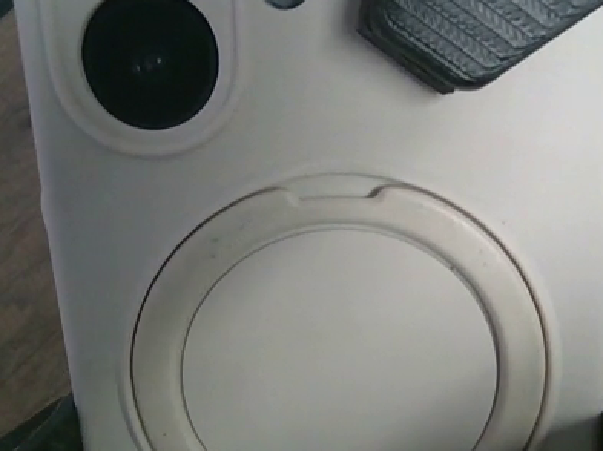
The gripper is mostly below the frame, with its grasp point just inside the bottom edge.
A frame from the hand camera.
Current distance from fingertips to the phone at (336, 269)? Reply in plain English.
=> Distance from the claw tips to the phone at (336, 269) is estimated at 34 mm.
